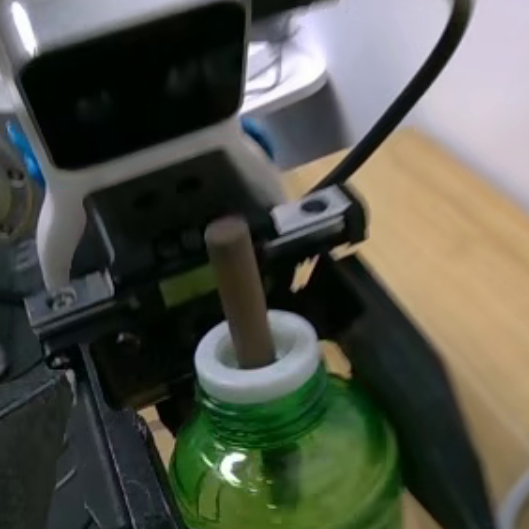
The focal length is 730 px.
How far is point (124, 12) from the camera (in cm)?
10.6
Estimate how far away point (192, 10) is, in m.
0.108
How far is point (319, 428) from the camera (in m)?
0.120
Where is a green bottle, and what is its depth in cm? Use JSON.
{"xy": [286, 492], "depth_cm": 11.8}
